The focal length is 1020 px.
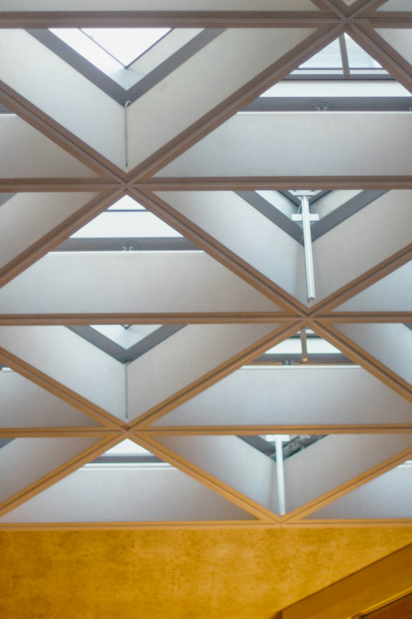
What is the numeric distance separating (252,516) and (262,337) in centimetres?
581

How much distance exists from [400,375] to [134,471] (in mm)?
6784

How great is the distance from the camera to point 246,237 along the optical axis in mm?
15576

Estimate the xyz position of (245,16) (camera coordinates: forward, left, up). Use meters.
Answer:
(11.74, -0.45, 3.32)

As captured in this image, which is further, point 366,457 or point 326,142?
point 366,457

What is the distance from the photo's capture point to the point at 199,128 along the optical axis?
13266mm

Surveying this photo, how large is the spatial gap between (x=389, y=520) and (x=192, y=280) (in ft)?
26.5

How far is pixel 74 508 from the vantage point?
21.5 m

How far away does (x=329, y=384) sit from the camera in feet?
63.3

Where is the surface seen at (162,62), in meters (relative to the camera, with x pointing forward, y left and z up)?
(14.05, 0.58, 3.34)

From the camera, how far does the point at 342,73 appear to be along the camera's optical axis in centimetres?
1492

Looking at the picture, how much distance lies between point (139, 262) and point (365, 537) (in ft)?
34.2

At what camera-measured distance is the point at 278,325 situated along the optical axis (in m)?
16.8

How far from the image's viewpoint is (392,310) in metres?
16.6

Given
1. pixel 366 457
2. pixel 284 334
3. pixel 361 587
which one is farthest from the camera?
pixel 361 587

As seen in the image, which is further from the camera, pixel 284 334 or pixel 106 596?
pixel 106 596

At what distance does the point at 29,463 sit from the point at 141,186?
325 inches

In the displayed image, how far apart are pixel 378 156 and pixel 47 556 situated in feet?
46.0

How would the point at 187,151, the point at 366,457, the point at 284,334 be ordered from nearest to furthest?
1. the point at 187,151
2. the point at 284,334
3. the point at 366,457

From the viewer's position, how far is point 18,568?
2432cm

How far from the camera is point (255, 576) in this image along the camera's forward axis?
81.5 ft

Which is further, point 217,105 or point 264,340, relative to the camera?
point 264,340

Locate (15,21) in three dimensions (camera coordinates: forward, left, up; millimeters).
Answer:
(11796, 2160, 3269)
